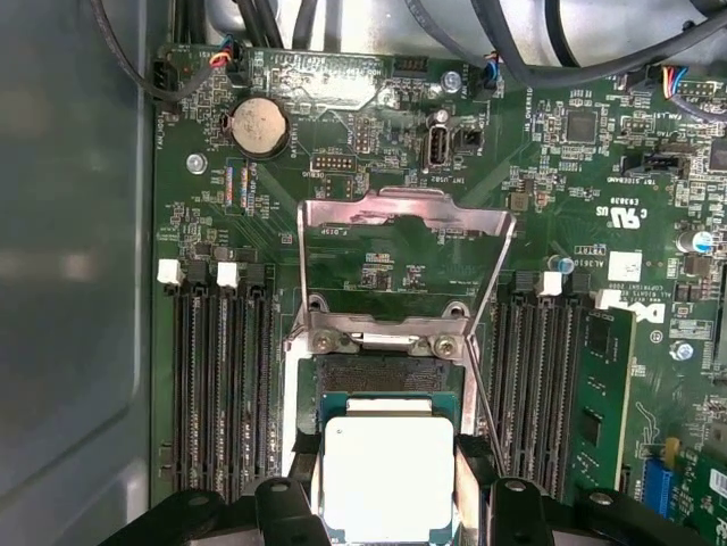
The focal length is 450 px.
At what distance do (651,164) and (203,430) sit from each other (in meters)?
0.200

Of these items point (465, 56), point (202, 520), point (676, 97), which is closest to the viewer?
point (202, 520)

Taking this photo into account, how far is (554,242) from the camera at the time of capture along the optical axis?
17.7cm

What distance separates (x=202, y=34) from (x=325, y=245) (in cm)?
10.1

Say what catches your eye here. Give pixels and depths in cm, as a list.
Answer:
- cpu (389, 479): 14.8 cm

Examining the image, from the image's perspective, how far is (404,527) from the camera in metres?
0.150

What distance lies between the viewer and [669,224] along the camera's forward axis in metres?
0.177

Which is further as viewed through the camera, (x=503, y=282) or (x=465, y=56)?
(x=503, y=282)

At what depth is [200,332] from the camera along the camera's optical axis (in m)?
0.173

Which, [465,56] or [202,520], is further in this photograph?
[465,56]

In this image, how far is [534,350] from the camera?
177 millimetres

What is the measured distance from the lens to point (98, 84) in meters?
0.136

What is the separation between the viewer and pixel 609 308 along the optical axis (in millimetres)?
158

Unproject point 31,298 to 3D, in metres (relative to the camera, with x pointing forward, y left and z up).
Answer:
(0.112, 0.083, -0.005)

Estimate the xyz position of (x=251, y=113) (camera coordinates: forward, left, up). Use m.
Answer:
(0.164, 0.040, 0.061)

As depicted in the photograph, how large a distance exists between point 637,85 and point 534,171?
0.049 metres

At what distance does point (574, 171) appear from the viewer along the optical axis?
0.175 meters

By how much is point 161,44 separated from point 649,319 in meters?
0.220
